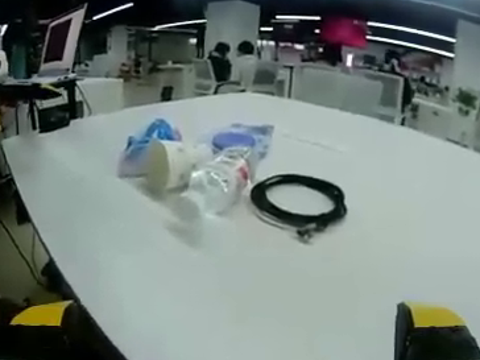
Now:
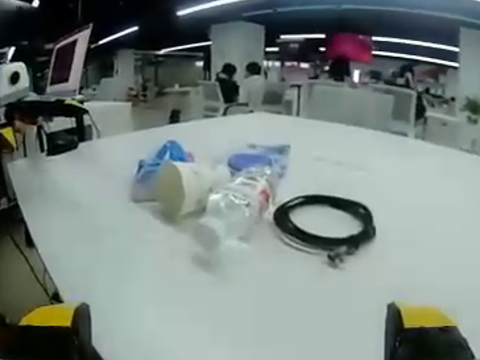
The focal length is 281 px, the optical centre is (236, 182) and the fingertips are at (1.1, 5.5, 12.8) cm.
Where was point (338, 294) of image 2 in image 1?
[310, 269]
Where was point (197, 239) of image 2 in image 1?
[179, 213]
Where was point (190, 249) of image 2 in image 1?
[173, 223]
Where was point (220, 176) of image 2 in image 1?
[203, 154]
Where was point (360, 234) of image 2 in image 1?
[331, 212]
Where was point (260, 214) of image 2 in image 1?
[238, 190]
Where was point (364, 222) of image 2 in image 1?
[336, 201]
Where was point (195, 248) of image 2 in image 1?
[178, 222]
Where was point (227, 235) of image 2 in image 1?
[206, 209]
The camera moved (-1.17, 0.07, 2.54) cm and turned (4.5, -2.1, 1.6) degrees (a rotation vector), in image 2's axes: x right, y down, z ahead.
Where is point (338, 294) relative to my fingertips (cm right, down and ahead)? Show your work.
Match in image 1: (310, 269)
Lens distortion: too large to triangulate
Depth by eye: about 22.5 cm
Right of the camera: about 9.1 cm
Down from the camera: about 10.0 cm
From the fingertips = (right, down, depth) - fingertips = (9.1, 10.0, 22.5) - (1.1, 5.5, 12.8) = (8.0, 4.5, 9.7) cm
Between the fingers? no
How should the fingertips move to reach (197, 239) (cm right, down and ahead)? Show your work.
Match in image 1: (179, 213)
Lens distortion: small
Corrected for the turn = (179, 213) rotated by (-4.5, 2.1, -1.6) degrees = (190, 237)
Parallax in x = 190 - 197 = -7 px, too small to triangulate
Depth by eye: about 27.0 cm
Right of the camera = (x - centre x) * depth / focal length = (197 - 236) * 27.0 / 281 = -3.7 cm
Down from the camera = (y - centre y) * depth / focal length = (239 - 182) * 27.0 / 281 = 5.5 cm
From the fingertips = (right, down, depth) - fingertips = (-3.7, 5.5, 27.0) - (1.1, 5.5, 12.8) = (-4.8, 0.0, 14.2) cm
Between the fingers? no
